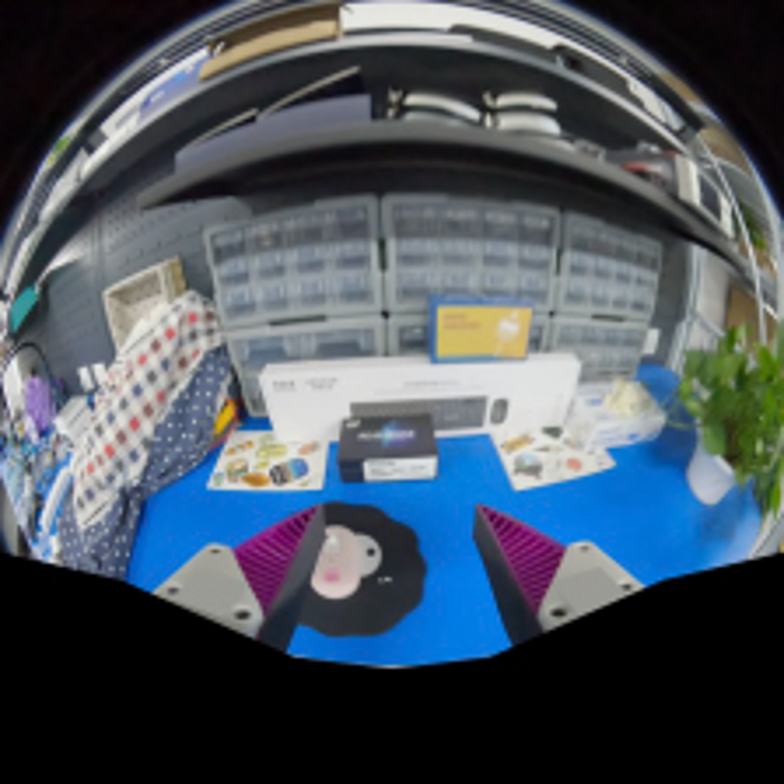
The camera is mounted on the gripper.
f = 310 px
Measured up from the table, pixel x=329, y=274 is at 276 mm.
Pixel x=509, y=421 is 27 mm above the table.
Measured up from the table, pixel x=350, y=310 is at 213 mm.
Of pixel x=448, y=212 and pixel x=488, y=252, pixel x=488, y=252 is lower.
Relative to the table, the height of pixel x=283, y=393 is 107 mm.
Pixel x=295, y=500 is 0 mm above the table.
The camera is 358 mm above the table.
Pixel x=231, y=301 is 254 mm above the table.
